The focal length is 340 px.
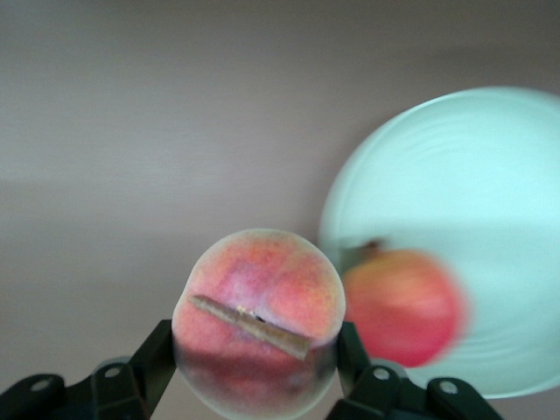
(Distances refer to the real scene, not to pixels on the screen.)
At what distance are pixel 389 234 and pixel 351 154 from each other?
72 mm

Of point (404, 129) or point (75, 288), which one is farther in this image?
point (75, 288)

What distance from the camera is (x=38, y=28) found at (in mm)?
294

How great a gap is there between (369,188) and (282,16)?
160 millimetres

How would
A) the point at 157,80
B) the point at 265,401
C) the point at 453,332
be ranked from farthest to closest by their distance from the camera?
the point at 157,80 > the point at 453,332 > the point at 265,401

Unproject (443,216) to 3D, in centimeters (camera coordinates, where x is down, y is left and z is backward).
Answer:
(0.4, -12.8, -26.9)

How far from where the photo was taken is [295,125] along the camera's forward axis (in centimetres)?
27.9

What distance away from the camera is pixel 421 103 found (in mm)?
271

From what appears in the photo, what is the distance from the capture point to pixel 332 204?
27.8 cm

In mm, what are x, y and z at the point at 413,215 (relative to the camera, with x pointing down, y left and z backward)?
(3, -105, -270)

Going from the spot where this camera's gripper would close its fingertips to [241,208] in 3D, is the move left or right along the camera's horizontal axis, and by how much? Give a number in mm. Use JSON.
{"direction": "left", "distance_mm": 23}

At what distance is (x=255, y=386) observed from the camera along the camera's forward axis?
0.119 meters

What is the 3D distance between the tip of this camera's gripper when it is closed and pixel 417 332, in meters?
0.101

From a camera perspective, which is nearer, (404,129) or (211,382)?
(211,382)

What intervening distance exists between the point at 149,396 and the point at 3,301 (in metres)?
0.276

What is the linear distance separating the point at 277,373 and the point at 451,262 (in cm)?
20.4

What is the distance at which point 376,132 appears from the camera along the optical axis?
0.273 metres

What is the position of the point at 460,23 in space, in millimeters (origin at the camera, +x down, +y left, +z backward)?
(-150, -142, -267)

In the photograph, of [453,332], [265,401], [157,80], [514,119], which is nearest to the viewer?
[265,401]

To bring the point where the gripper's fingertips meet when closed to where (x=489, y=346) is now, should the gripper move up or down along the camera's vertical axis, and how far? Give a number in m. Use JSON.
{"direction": "down", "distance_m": 0.047}

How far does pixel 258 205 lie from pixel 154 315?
13.3cm

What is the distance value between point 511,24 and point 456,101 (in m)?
0.085

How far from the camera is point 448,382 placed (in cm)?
10.1

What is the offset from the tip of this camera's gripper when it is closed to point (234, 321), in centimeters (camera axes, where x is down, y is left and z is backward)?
(-2.0, 0.7, 4.2)

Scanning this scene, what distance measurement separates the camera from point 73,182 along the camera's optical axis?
0.295 m

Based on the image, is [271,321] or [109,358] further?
[109,358]

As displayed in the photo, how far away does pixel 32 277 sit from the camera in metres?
0.300
